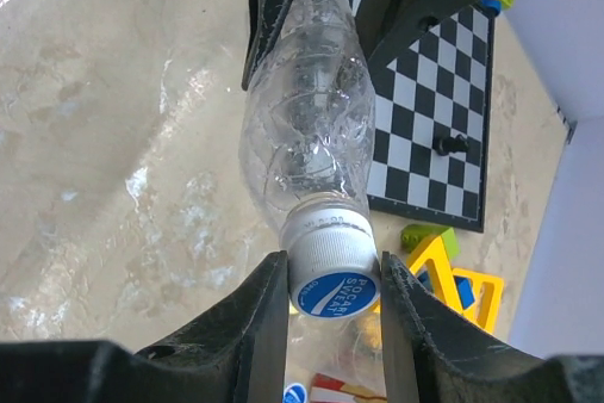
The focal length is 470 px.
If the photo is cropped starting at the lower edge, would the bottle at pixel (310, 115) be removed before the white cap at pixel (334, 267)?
no

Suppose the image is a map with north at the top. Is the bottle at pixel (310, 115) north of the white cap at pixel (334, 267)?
yes

